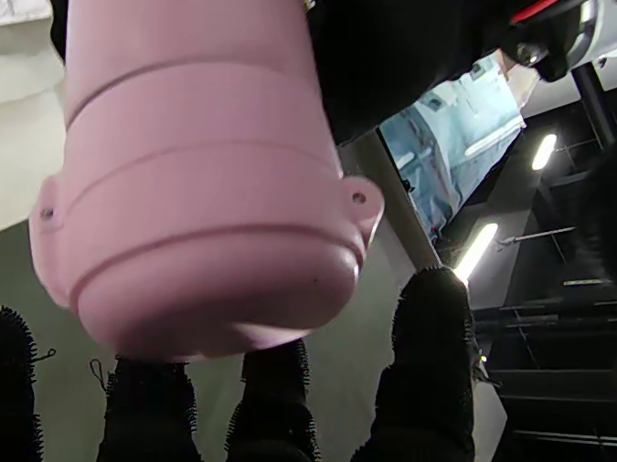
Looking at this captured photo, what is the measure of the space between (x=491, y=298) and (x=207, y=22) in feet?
14.06

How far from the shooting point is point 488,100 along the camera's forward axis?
10.860 feet

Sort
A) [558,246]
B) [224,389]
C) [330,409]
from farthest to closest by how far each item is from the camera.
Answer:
1. [558,246]
2. [330,409]
3. [224,389]

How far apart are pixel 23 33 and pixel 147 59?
2.071 ft

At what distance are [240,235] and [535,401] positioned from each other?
3.59 metres

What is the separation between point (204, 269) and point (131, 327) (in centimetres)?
1.8

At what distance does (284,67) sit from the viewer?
0.10m

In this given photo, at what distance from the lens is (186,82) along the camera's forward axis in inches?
3.49

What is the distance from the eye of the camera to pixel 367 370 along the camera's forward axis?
42.93 inches

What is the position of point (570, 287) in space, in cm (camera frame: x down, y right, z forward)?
(38.6, 182.7, 378.8)

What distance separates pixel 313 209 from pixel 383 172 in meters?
1.43

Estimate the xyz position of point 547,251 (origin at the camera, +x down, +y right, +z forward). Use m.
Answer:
(0.150, 1.852, 4.173)

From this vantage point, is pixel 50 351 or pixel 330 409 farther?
pixel 330 409

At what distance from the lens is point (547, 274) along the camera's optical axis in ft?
13.14

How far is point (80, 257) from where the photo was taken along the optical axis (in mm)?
83

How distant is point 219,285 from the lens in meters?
0.08

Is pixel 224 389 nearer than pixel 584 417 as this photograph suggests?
Yes

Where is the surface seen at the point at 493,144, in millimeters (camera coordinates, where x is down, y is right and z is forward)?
(-551, 1149, 3280)

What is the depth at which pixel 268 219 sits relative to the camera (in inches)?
3.27

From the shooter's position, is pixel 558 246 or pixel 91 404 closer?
pixel 91 404

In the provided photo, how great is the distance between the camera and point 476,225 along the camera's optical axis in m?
4.63

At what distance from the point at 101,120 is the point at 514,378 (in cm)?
370.3

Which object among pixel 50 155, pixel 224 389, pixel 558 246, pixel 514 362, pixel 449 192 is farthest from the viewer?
pixel 558 246
